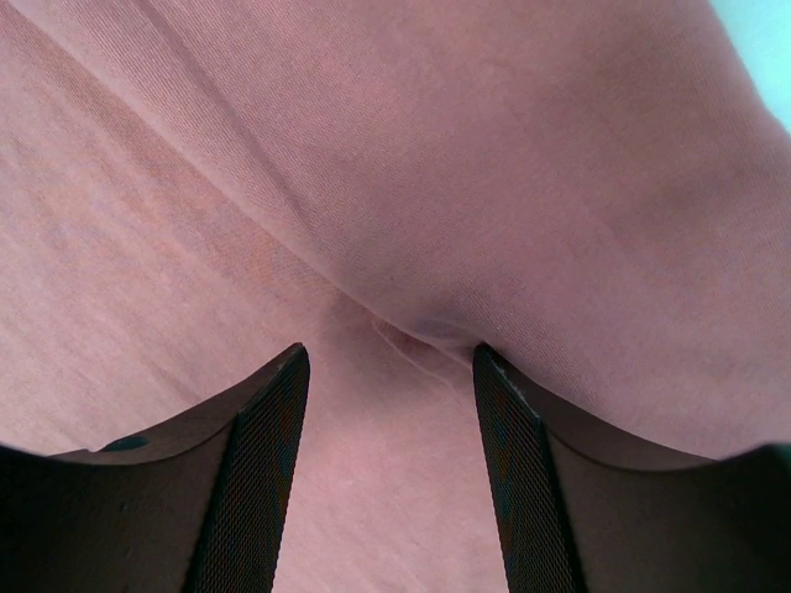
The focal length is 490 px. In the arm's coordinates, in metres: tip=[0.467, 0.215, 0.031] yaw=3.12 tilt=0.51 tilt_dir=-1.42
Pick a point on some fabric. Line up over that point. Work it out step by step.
Fabric: at (393, 184)
Where the gripper would land: (391, 341)
Error right in the picture ≈ 0.001 m
Error up in the picture ≈ 0.051 m
Picture right, in the arm's axes = (cos(yaw), sin(yaw)) = (cos(3.12), sin(3.12)) = (-1.000, 0.022)
Picture up, in the arm's axes = (-sin(yaw), cos(yaw)) = (-0.022, -1.000)
Move = error right × picture right + error up × picture up = 0.001 × (-1.000, 0.022) + 0.051 × (-0.022, -1.000) = (-0.002, -0.051) m
Goal = tip + move = (0.467, 0.215) + (-0.002, -0.051) = (0.465, 0.164) m
Distance to move = √((-0.002)² + (-0.051)²) = 0.051 m
Lined up already (within 0.02 m)? 0.051 ≥ 0.02, so no
